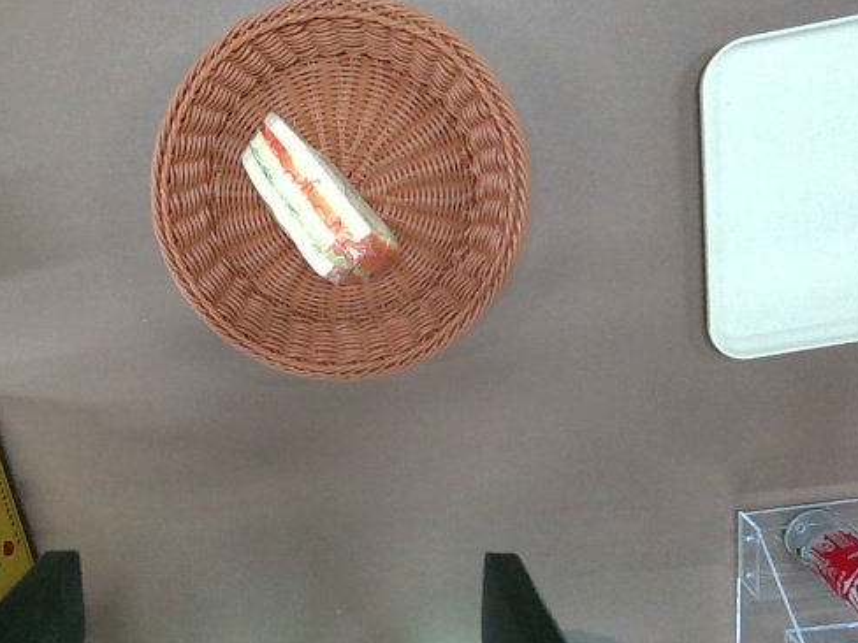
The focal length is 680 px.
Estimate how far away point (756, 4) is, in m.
0.52
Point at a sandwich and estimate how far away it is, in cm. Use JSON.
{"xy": [319, 201], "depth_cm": 48.1}
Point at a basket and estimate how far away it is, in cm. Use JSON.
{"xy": [196, 290], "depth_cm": 55.3}
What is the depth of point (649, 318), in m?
0.60
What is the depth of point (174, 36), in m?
0.55
